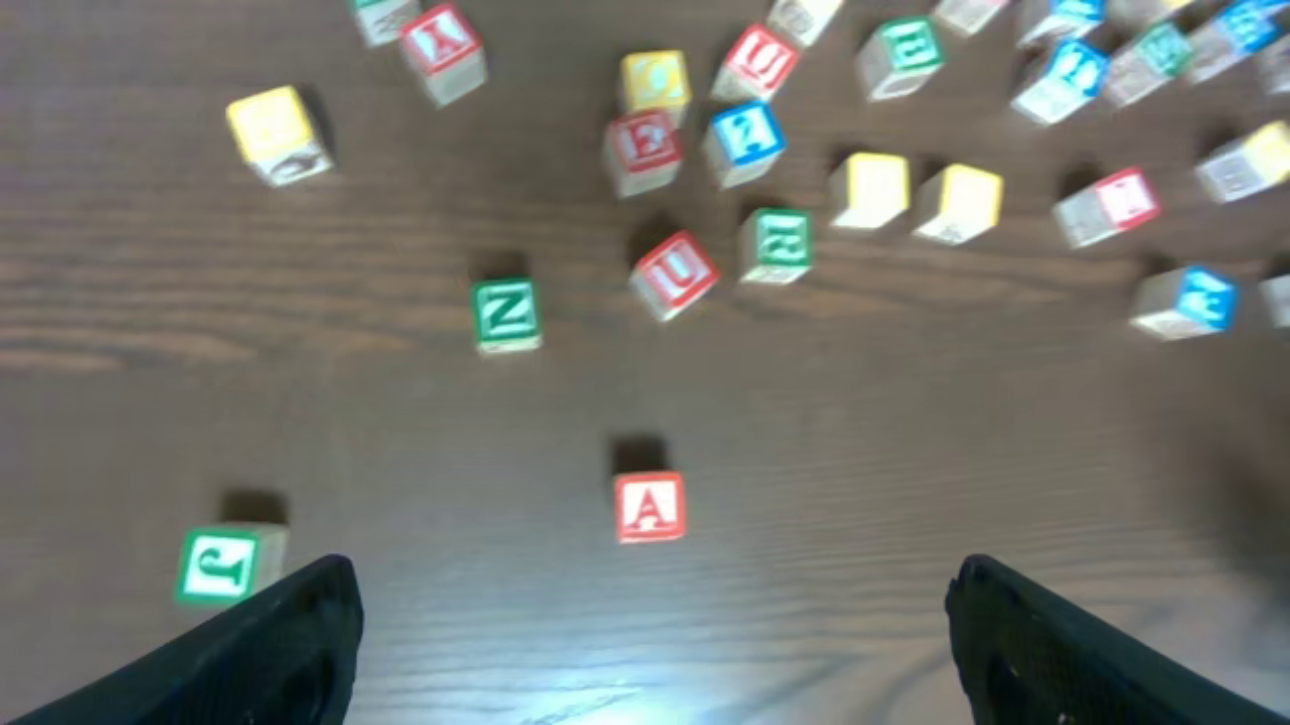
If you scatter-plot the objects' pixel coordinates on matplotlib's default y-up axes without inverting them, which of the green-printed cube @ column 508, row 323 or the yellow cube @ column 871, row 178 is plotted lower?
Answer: the yellow cube
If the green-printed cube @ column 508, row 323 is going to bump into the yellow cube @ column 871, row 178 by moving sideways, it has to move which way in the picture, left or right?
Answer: right
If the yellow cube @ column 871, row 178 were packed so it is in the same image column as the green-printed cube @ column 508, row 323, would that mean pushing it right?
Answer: no
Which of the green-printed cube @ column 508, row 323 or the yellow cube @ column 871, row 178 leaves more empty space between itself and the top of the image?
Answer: the green-printed cube
